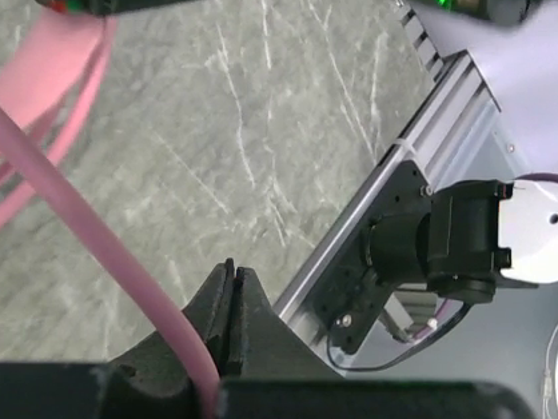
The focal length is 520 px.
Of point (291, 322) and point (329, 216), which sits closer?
point (291, 322)

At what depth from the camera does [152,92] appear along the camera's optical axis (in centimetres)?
37.2

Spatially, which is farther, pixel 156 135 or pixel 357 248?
pixel 357 248

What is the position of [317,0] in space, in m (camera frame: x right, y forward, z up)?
(0.035, 0.487, 0.194)

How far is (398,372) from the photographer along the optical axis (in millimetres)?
496

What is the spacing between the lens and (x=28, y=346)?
11.93 inches

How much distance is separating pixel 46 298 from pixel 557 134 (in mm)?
602

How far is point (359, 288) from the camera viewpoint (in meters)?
0.463

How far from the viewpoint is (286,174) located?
0.441m

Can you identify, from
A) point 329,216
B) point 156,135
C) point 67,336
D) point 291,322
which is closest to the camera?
point 67,336

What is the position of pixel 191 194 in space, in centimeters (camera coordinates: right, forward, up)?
(-6.4, 38.3, 1.1)

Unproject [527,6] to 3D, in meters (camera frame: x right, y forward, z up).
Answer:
(0.045, 0.097, 0.037)

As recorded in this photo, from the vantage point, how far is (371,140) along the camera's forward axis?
1.686ft

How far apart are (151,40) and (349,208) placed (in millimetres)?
224

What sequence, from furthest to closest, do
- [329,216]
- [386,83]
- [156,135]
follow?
1. [386,83]
2. [329,216]
3. [156,135]

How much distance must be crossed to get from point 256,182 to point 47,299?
0.597ft

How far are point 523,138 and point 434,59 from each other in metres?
0.160

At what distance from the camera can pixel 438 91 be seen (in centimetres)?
59.3

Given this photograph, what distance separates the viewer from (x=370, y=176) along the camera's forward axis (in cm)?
50.8

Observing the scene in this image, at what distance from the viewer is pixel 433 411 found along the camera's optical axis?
0.031 meters

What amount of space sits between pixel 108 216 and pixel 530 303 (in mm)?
544

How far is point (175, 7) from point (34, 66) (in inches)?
9.60

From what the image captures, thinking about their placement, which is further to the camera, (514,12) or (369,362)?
(369,362)
